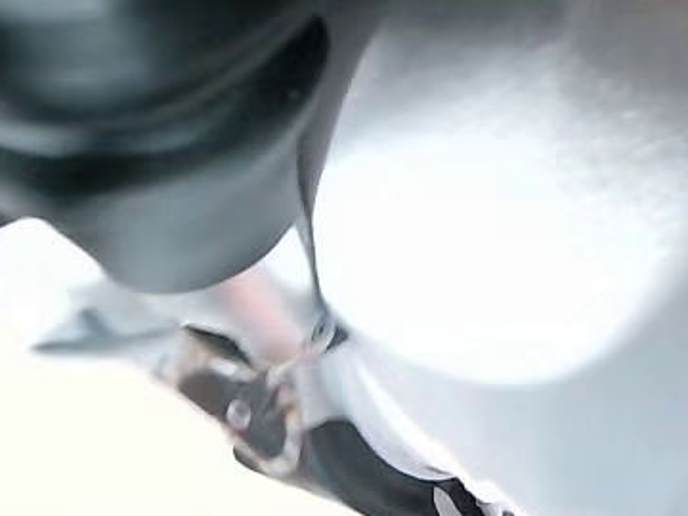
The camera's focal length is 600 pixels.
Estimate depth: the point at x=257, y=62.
67 mm.
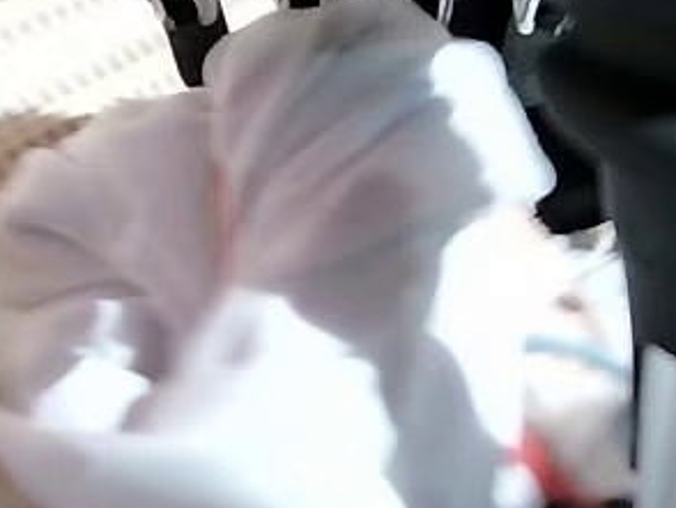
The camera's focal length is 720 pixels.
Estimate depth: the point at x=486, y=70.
132 mm.
